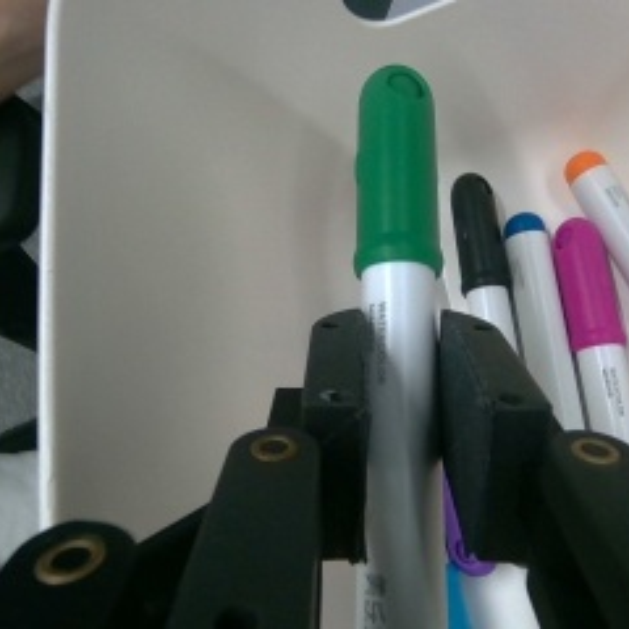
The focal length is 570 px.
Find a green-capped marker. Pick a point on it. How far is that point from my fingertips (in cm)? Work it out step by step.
Where the fingertips would meet: pixel (387, 348), depth ≈ 11.2 cm
Green-capped marker: pixel (397, 197), depth ≈ 10.5 cm
Forward = object depth - fingertip depth = 10.5 - 11.2 = -0.7 cm
Right of the fingertips ≈ 0.1 cm
Down from the fingertips ≈ -2.8 cm
Distance = √(forward² + right² + down²) = √((-0.7)² + 0.1² + (-2.8)²) = 2.9 cm
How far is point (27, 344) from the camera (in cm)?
44.6
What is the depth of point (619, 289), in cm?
18.7
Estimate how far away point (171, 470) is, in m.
0.10
